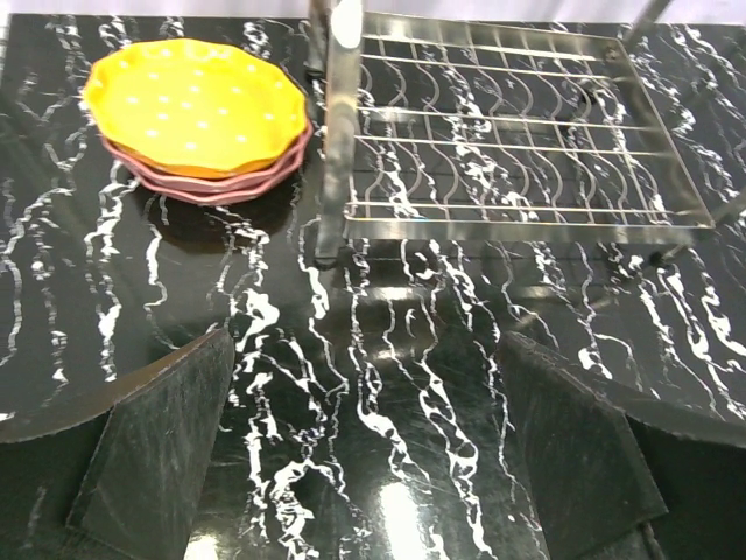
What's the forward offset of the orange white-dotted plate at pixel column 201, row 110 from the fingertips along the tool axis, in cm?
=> 32.8 centimetres
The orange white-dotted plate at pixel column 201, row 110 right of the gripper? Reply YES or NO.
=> NO
